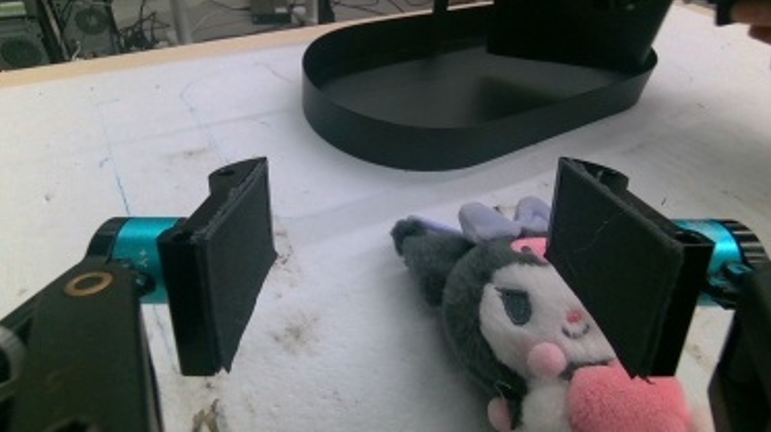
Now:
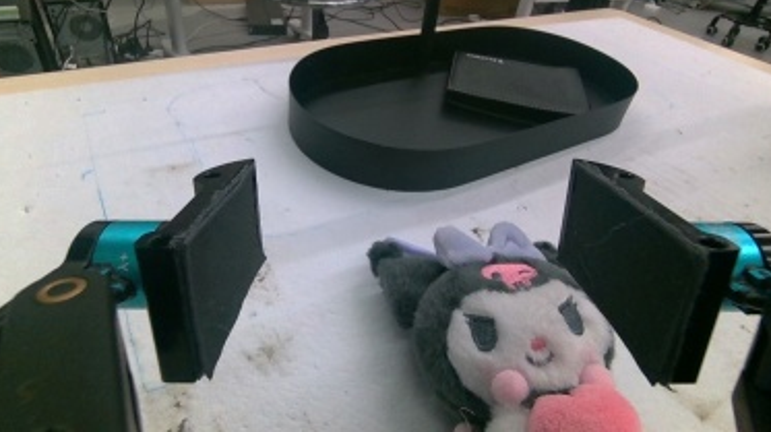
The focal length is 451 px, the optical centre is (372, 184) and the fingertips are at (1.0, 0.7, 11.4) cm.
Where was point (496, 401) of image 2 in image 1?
[532, 374]
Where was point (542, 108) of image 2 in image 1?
[561, 84]
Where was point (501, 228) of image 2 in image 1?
[527, 203]
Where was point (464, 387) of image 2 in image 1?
[498, 362]
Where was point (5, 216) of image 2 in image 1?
[27, 204]
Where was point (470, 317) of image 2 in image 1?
[502, 291]
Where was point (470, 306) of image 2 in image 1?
[502, 280]
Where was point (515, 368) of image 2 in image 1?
[552, 341]
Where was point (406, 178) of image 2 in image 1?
[425, 158]
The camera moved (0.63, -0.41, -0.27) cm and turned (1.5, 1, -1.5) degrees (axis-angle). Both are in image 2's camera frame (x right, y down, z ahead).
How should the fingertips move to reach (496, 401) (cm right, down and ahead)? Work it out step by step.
Same point in image 1: (532, 374)
Lens distortion: small
With the camera's turn undone = (532, 374) rotated by (-1.5, -1, 1.5) degrees = (520, 391)
Shift in x = 520 − 496 = 24 px
Pixels from centre = 520 − 372 = 148 px
Depth = (focal length × move right − pixels from centre × move ahead) / shift = (451 × 0.63 − 148 × (-0.27)) / 24 = (284.13 − (-39.96)) / 24 = 324.09 / 24 = 13.5 cm
Right of the camera = (x − centre x) × depth / focal length = (496 − 372) × 13.5 / 451 = 3.7 cm
Down from the camera = (y − centre y) × depth / focal length = (401 − 184) × 13.5 / 451 = 6.5 cm
From the fingertips = (right, down, depth) − fingertips = (3.7, 6.5, 13.5) − (1.0, 0.7, 11.4) = (2.7, 5.8, 2.1) cm
Is that point where the fingertips would close? no
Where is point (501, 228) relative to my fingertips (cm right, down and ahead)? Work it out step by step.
Same point in image 1: (527, 203)
Lens distortion: small
With the camera's turn undone = (527, 203) rotated by (-1.5, -1, 1.5) degrees = (518, 219)
Shift in x = 518 − 501 = 17 px
Pixels from centre = 518 − 372 = 146 px
Depth = (focal length × move right − pixels from centre × move ahead) / shift = (451 × 0.63 − 146 × (-0.27)) / 17 = (284.13 − (-39.42)) / 17 = 323.55 / 17 = 19.0 cm
Right of the camera = (x − centre x) × depth / focal length = (501 − 372) × 19.0 / 451 = 5.4 cm
Down from the camera = (y − centre y) × depth / focal length = (228 − 184) × 19.0 / 451 = 1.9 cm
From the fingertips = (right, down, depth) − fingertips = (5.4, 1.9, 19.0) − (1.0, 0.7, 11.4) = (4.4, 1.2, 7.6) cm
Is that point where the fingertips would close? no
